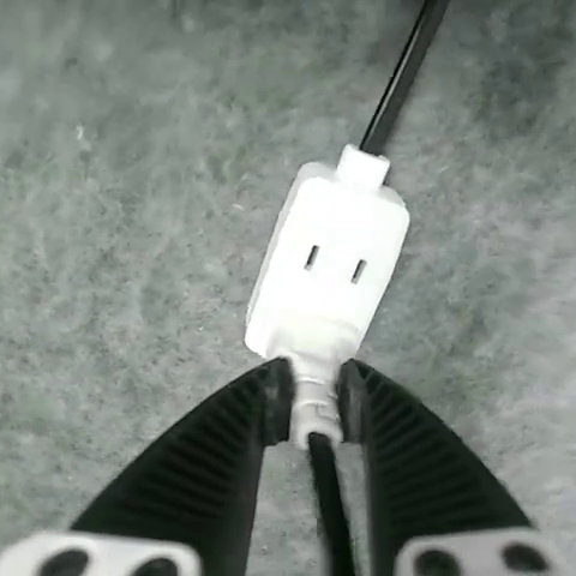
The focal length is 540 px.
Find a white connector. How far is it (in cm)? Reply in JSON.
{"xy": [334, 249], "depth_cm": 12.8}
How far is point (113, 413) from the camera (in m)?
0.170
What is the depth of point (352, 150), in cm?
12.9
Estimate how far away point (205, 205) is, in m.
0.141
